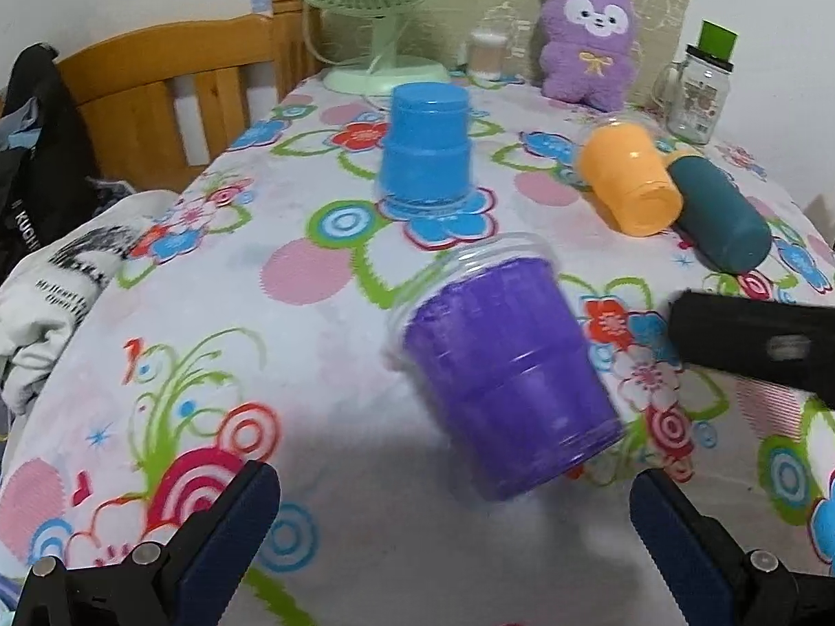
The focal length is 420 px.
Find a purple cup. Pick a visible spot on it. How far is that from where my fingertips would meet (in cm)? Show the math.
Where the fingertips would meet: at (450, 453), depth ≈ 13.1 cm
Purple cup: at (503, 373), depth ≈ 13.7 cm
Ahead = object depth − fingertip depth = 13.7 − 13.1 = 0.6 cm
Right of the fingertips ≈ 1.7 cm
Down from the fingertips ≈ -2.5 cm
Straight-line distance = √(ahead² + right² + down²) = √(0.6² + 1.7² + (-2.5)²) = 3.1 cm
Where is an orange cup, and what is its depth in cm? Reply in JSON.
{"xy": [634, 187], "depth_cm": 26.0}
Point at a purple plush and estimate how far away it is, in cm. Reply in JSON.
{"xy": [586, 42], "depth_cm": 43.8}
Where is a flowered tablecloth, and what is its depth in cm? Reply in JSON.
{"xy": [324, 455], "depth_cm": 16.5}
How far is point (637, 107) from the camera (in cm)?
55.8
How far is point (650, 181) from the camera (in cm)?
25.6
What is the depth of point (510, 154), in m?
0.360
